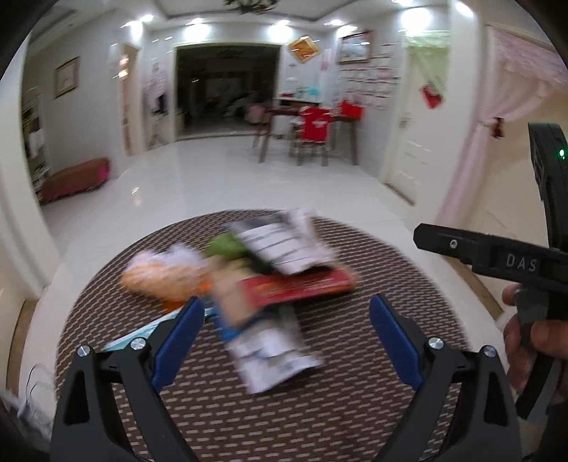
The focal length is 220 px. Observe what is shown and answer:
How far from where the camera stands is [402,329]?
0.08 metres

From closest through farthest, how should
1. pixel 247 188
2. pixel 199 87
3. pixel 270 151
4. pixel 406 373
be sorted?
pixel 406 373, pixel 247 188, pixel 270 151, pixel 199 87

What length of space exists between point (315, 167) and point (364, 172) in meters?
0.76

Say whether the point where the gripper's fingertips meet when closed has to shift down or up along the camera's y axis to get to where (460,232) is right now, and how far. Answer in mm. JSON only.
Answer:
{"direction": "up", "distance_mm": 38}

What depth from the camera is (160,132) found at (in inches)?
132.30

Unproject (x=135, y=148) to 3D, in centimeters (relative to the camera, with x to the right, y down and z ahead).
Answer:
(-267.8, -158.9, 299.4)

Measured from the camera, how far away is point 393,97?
2053 mm

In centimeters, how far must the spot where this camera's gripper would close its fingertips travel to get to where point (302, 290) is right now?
8.3

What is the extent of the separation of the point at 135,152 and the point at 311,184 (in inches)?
126.03

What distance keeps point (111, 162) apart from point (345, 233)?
10.404 feet

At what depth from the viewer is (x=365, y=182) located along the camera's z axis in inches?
101.40

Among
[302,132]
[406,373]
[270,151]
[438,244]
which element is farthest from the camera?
[270,151]

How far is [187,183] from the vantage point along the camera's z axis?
2127 mm

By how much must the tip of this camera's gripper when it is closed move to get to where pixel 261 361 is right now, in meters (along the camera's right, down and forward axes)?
(-0.022, 0.076, 0.044)

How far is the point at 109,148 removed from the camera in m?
2.01

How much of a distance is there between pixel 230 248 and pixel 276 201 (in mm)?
1738

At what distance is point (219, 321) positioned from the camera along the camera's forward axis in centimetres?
20.4

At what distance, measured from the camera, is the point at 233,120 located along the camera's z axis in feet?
15.44

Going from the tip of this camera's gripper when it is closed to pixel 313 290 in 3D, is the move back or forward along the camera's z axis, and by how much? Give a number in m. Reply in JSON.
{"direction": "forward", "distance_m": 0.084}

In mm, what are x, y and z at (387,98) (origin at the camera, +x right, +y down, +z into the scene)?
(1274, -1757, 2137)

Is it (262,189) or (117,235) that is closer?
(117,235)

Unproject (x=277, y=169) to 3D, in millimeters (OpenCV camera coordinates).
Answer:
(-113, -829, 2575)

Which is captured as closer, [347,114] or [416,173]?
[416,173]

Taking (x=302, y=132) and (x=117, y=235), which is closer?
(x=117, y=235)

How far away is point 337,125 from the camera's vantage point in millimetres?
3311

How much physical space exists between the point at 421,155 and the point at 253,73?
4.13 metres

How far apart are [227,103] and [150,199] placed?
12.408 ft
